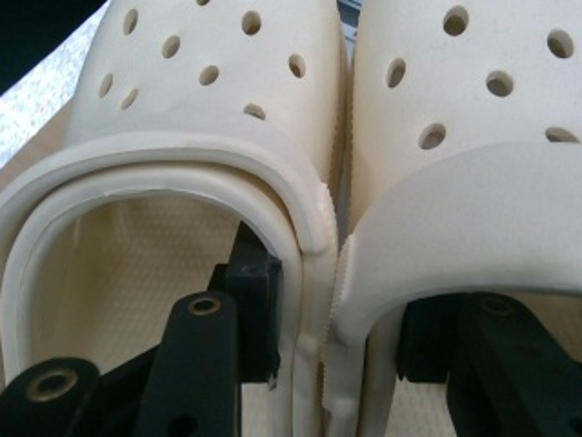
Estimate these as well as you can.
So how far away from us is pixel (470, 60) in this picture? It's about 8.3 centimetres away.
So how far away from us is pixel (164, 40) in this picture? It's about 9.5 centimetres away.
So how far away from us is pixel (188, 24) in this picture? It's about 9.5 centimetres away.
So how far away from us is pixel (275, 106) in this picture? It's about 8.7 centimetres away.
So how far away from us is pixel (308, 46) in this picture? It's about 9.7 centimetres away.
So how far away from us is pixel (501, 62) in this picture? It's about 8.2 centimetres away.
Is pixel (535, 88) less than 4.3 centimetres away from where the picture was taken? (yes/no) No.
